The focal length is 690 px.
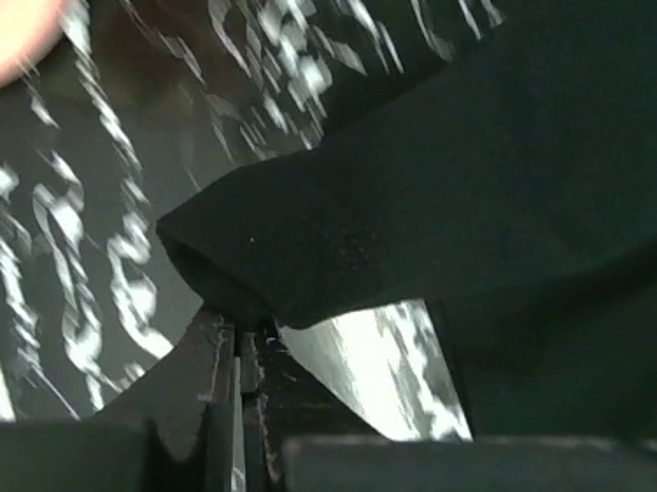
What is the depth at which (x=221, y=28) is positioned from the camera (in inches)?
13.81

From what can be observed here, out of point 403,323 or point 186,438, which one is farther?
point 403,323

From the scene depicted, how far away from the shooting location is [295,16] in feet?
1.13

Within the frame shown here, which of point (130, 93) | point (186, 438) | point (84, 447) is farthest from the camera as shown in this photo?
point (130, 93)

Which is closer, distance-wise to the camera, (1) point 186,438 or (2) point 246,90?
(1) point 186,438

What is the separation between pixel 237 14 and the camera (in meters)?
0.35

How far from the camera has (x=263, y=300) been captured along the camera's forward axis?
0.460 ft

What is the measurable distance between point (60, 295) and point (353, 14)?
0.22 metres

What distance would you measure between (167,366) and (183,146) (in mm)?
276

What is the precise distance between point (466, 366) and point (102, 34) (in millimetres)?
260

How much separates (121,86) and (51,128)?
1.93 inches

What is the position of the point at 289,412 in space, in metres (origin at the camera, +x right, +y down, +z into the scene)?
(-0.005, 0.020, 0.085)

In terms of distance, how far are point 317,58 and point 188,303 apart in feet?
0.48

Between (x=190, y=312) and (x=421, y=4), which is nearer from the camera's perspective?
(x=421, y=4)

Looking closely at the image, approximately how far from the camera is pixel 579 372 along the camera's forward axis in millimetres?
340

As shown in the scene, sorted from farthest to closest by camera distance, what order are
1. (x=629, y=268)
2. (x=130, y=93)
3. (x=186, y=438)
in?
(x=130, y=93)
(x=629, y=268)
(x=186, y=438)

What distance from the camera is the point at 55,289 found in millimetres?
380

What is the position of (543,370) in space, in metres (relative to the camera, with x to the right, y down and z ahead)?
(0.102, 0.060, 0.343)

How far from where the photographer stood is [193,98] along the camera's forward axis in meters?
0.36

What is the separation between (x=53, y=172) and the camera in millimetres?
373

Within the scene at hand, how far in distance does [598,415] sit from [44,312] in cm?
29.7

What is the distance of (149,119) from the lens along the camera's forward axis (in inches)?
14.23

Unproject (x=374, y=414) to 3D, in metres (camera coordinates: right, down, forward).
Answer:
(0.005, 0.021, 0.085)
